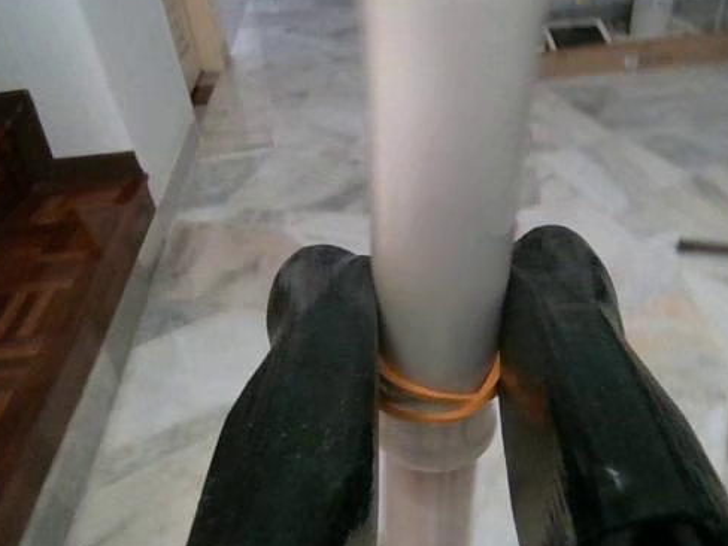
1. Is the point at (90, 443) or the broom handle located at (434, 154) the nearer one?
broom handle located at (434, 154)
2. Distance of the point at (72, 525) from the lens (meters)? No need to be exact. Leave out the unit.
1.04
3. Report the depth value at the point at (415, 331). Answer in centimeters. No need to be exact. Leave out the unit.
8
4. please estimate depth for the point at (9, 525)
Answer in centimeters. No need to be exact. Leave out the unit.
89
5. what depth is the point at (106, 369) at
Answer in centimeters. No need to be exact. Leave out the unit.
121
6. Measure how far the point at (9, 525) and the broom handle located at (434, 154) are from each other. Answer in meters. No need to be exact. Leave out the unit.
1.03
